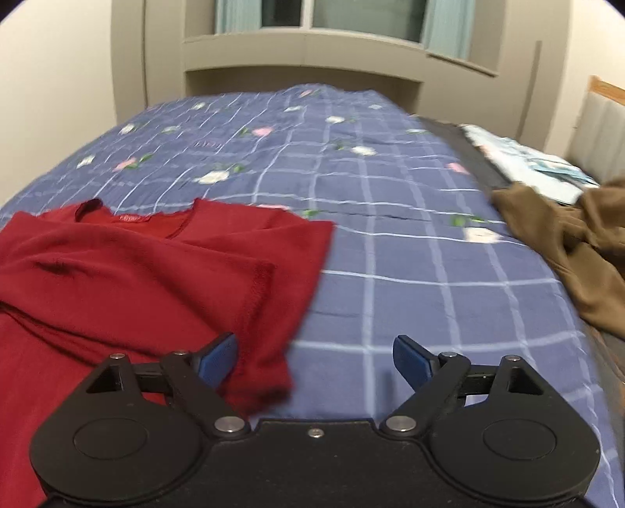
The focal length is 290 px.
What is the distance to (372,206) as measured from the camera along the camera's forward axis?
32.4 centimetres

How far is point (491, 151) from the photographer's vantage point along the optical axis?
0.705 m

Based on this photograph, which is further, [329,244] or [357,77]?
[357,77]

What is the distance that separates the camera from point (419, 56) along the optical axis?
1.204 m

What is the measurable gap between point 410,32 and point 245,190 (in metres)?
2.309

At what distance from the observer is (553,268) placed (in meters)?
0.253

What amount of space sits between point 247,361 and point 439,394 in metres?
0.105

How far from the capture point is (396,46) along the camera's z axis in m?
1.179

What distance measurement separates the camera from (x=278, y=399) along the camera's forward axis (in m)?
0.150

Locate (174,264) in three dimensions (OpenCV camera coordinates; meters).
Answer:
(-0.107, -0.003, 0.201)

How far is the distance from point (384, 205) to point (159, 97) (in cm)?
173.9

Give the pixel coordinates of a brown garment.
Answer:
(578, 250)

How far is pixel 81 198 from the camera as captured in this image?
0.329 m

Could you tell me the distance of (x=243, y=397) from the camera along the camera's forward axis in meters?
0.138

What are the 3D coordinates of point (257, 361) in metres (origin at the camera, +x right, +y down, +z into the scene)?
(-0.031, 0.048, 0.145)

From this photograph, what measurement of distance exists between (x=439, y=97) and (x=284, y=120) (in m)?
1.220

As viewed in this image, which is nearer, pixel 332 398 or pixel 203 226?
pixel 332 398

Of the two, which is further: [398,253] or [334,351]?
[398,253]
